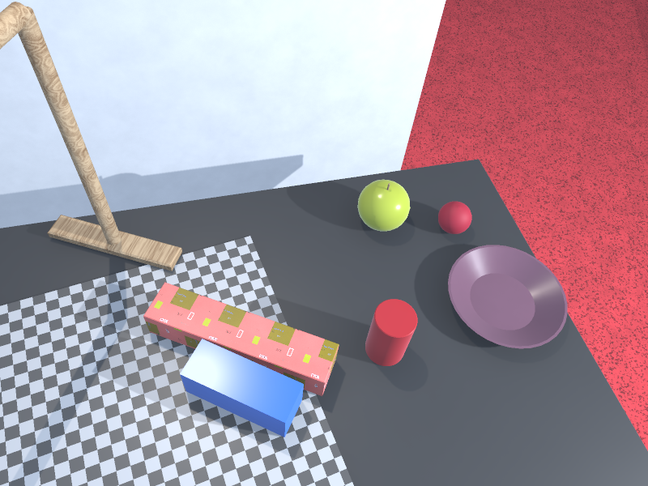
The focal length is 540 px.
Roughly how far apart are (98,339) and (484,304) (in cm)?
44.3

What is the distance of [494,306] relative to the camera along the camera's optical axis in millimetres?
648

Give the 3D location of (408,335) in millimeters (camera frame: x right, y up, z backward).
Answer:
(85, -93, -543)

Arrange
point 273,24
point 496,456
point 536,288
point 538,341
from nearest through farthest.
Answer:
1. point 496,456
2. point 538,341
3. point 536,288
4. point 273,24

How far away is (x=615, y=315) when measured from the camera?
173.5 centimetres

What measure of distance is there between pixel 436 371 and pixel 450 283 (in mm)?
106

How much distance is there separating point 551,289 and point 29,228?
2.114 ft

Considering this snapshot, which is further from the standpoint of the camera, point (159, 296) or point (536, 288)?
point (536, 288)

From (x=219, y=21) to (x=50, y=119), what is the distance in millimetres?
305

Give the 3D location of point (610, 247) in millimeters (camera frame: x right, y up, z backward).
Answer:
(1004, -16, -1899)

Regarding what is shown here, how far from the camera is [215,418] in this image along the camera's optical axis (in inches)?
21.57

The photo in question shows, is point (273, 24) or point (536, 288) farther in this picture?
point (273, 24)

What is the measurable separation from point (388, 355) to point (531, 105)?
6.777 ft

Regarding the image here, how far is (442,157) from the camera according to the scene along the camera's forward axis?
210.3 centimetres

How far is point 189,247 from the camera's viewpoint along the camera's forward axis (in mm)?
671

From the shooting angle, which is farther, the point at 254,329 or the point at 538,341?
the point at 538,341

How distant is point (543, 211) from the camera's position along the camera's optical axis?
1.974 metres

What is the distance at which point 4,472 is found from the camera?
505 mm

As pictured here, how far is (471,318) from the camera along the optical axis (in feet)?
2.047

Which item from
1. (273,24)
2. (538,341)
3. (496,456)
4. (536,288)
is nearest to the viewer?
(496,456)

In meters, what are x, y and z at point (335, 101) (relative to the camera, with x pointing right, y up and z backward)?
(0.021, 0.248, -0.950)

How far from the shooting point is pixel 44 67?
0.447 m

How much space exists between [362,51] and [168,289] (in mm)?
519
